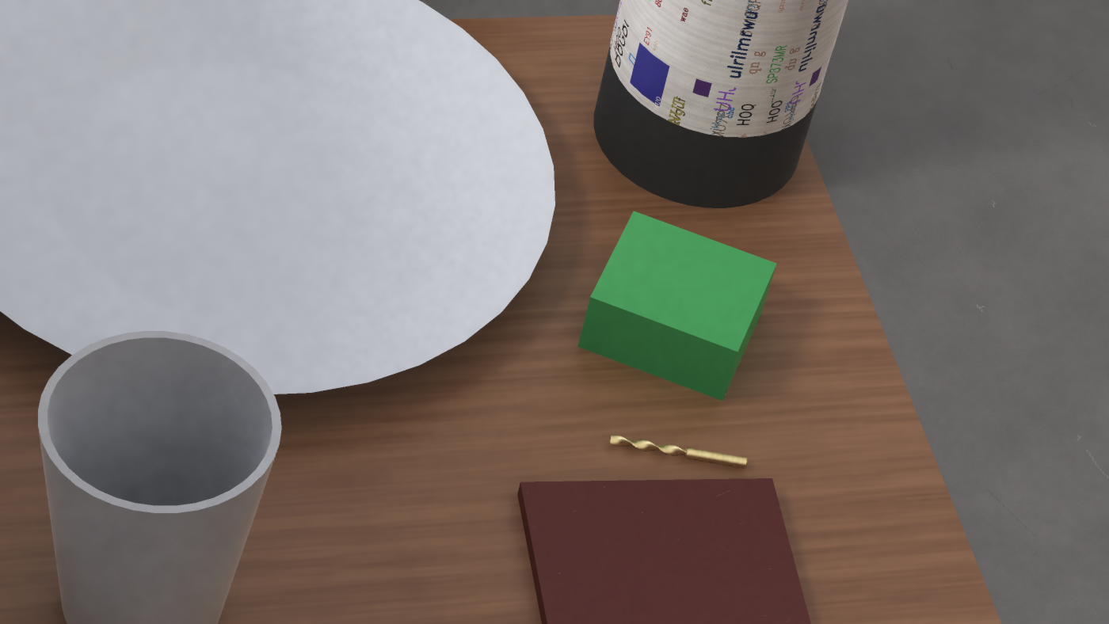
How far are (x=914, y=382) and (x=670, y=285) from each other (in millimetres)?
107

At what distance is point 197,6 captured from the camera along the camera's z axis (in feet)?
3.975

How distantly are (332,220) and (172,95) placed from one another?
0.092 metres

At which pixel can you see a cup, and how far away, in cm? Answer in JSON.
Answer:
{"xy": [155, 452], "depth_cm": 100.0}

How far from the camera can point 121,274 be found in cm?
111.2

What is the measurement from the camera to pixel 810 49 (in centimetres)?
114.8

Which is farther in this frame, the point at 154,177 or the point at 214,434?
the point at 154,177

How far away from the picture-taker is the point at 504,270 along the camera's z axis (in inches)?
44.32

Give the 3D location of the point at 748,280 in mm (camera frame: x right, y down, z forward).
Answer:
(75, -12, 1130)

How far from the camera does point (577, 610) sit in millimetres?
1032

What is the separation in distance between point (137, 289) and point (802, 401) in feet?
0.846

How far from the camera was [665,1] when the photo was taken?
1135 millimetres

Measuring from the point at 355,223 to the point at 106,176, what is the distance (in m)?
0.099

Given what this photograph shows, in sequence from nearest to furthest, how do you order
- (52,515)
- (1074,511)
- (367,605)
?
(52,515)
(367,605)
(1074,511)

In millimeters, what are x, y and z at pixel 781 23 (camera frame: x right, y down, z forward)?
(87, -111, 1127)

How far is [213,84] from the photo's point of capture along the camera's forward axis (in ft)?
3.914

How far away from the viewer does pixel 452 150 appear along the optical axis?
1.180m

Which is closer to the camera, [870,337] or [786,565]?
[786,565]
